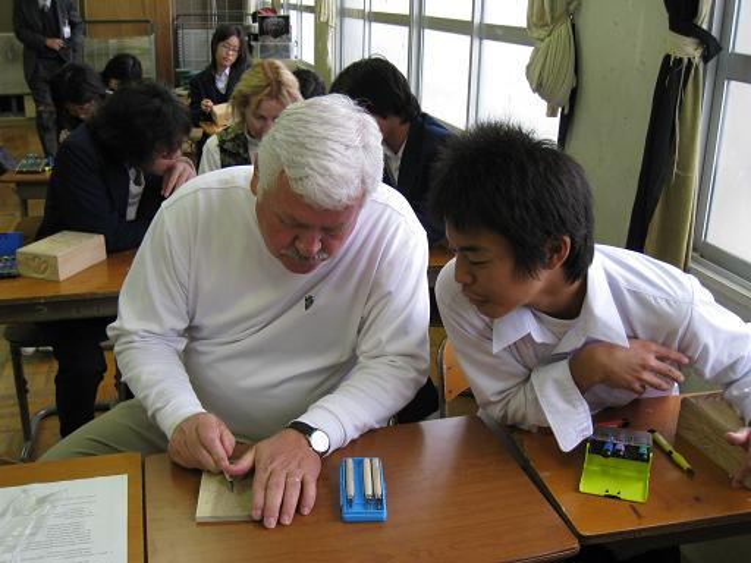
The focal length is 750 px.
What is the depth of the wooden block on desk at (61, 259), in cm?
220.7
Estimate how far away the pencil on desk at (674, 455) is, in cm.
129.8
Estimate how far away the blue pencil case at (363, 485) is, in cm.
114.5
